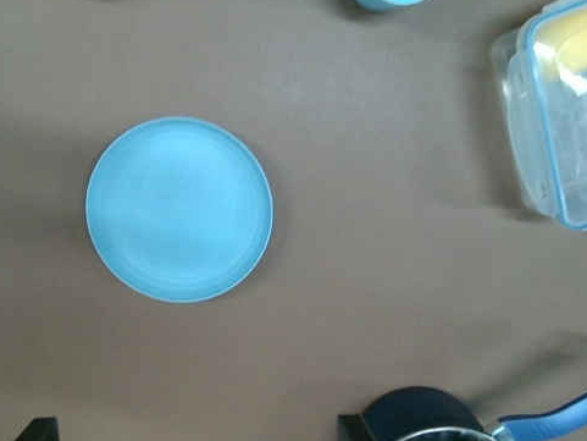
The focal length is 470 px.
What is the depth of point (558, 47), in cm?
42.2
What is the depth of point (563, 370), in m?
0.576
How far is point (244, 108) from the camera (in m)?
0.498
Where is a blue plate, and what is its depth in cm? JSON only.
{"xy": [181, 210], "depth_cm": 52.1}
